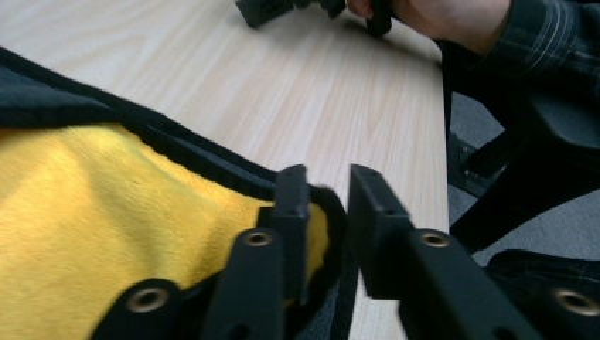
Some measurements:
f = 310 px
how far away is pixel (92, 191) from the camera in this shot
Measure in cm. 13.2 cm.
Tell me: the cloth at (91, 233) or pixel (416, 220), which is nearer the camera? The cloth at (91, 233).
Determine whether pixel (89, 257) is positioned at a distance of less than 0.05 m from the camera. No.
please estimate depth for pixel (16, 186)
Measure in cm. 12.4 cm.
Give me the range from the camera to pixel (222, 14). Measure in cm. 24.7 cm.
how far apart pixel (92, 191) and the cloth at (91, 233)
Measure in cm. 1.9 cm.
